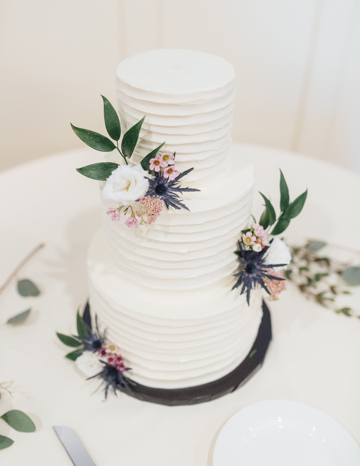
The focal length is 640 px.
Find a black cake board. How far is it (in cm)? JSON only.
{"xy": [216, 385], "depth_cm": 95.7}
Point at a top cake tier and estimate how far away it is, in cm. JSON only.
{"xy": [179, 107], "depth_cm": 77.3}
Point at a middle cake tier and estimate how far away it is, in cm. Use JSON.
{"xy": [187, 235], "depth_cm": 83.2}
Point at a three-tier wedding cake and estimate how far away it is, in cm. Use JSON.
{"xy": [181, 245], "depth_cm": 83.7}
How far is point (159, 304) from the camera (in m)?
0.884
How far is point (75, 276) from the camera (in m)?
1.169
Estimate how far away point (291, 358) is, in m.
1.024
